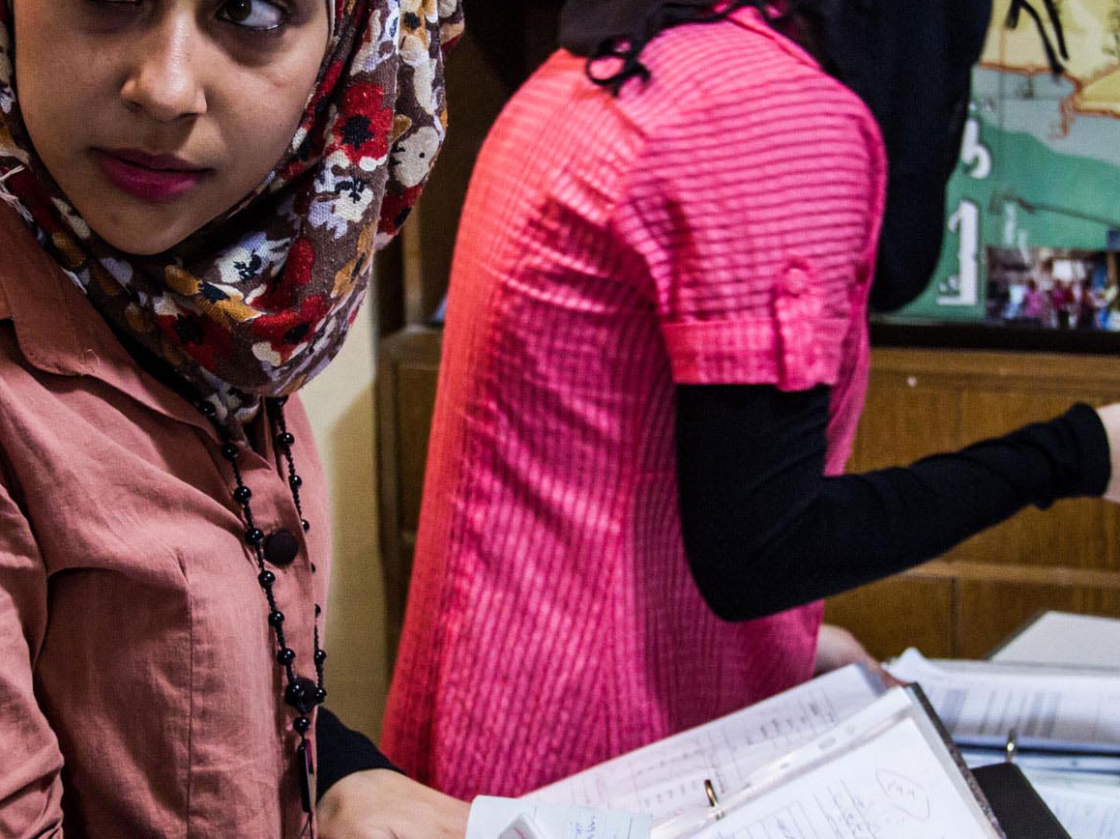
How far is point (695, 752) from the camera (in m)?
1.210
